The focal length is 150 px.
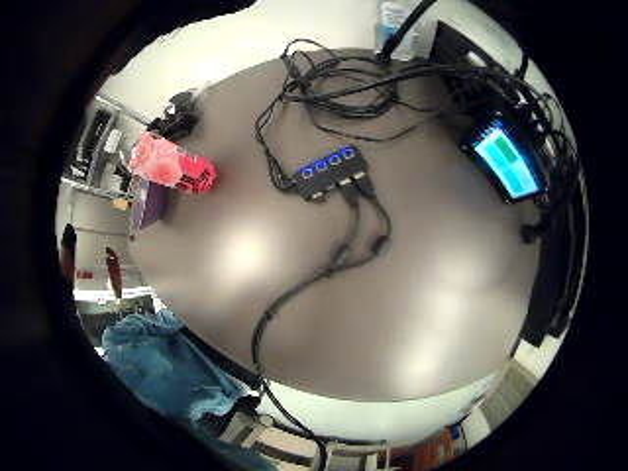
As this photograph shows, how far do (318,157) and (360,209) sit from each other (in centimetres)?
9.3

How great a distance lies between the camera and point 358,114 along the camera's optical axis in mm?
194

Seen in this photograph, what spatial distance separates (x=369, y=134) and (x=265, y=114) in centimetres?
19.5

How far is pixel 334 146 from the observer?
19.8cm

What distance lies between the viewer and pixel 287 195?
19.9 centimetres

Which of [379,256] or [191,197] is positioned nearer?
[379,256]

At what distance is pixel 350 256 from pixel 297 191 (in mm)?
109

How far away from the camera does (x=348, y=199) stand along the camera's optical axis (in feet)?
0.59

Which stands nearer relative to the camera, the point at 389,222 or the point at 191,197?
the point at 389,222

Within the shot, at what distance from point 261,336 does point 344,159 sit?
0.28 meters

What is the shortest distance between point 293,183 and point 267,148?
83mm

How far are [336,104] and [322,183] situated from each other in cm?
14.5

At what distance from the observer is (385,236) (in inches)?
6.60

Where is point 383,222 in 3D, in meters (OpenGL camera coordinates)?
(0.081, 0.005, -0.176)

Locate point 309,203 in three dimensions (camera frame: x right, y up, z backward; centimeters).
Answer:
(-1.3, 3.1, -19.4)

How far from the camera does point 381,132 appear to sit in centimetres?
19.0

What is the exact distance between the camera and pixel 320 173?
182 mm

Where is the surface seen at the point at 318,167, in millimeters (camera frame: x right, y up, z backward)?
(0, 76, -183)

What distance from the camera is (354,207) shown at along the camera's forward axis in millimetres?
182

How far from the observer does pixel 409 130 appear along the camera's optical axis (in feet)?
0.60
